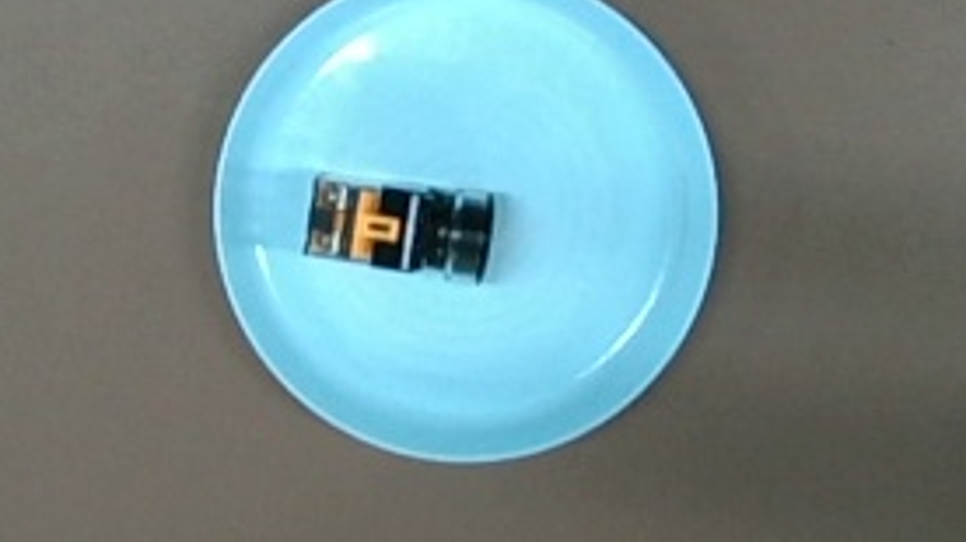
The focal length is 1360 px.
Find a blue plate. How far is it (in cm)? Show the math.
Position in the image: (488, 78)
Opposite edges: (289, 35), (643, 389)
Span in pixels = sqrt((643 - 289)**2 + (389 - 35)**2) = 501 px
Physical span ~ 18.7 cm
Distance = focal length * physical span / span in pixels = 1360 * 18.7 / 501 = 50.8 cm
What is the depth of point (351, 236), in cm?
48.7
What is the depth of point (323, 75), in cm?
51.8
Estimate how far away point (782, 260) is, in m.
0.515
